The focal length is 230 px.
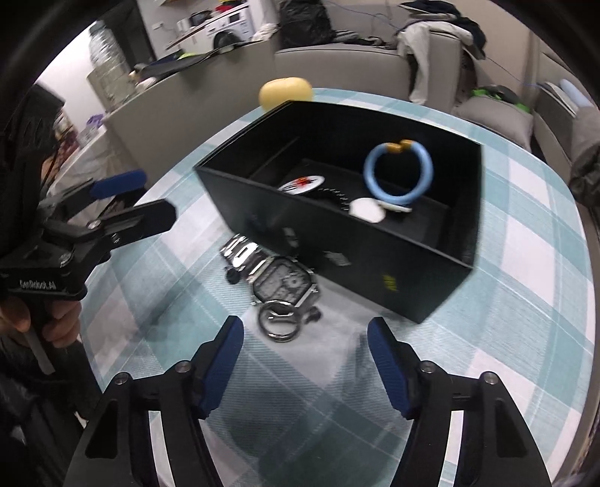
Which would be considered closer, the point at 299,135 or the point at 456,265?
the point at 456,265

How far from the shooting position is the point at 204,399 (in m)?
0.06

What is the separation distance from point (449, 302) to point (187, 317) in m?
0.19

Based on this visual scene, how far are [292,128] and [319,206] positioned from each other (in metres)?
0.14

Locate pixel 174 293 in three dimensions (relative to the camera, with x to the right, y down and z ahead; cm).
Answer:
(-11.2, 2.8, 17.2)

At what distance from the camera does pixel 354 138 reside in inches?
7.06

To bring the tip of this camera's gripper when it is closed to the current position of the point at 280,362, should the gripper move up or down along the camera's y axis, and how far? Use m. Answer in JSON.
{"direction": "down", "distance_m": 0.028}

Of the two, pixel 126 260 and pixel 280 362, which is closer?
pixel 280 362

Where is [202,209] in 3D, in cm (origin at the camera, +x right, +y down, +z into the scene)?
(-10.9, -5.2, 22.1)

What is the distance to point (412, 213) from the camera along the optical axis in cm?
17.8

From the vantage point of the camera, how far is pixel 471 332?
0.12 meters

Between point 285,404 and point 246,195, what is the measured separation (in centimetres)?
12.7

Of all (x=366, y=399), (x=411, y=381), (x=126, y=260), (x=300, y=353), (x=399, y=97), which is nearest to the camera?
(x=411, y=381)

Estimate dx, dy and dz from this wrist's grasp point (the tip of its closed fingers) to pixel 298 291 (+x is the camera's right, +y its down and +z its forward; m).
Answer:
(-0.006, -0.017, 0.015)

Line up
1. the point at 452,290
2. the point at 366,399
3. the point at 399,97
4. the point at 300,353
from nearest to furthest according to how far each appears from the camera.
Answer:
the point at 452,290 → the point at 366,399 → the point at 300,353 → the point at 399,97

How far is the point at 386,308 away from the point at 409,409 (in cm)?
8.8

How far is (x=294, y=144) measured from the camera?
8.26 inches

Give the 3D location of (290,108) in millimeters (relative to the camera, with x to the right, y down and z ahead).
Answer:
(-16, -141, 182)

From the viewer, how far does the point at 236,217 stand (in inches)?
6.45

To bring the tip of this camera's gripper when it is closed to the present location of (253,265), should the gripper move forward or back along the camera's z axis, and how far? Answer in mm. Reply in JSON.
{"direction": "forward", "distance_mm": 27}

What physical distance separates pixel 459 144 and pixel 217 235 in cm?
21.5

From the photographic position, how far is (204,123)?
34.2cm

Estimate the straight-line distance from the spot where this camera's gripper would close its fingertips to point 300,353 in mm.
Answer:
24

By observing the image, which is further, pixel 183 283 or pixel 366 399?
pixel 183 283

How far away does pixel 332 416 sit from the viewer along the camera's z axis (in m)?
0.11

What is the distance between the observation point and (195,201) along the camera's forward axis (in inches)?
9.10

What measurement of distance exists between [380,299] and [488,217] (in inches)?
5.83
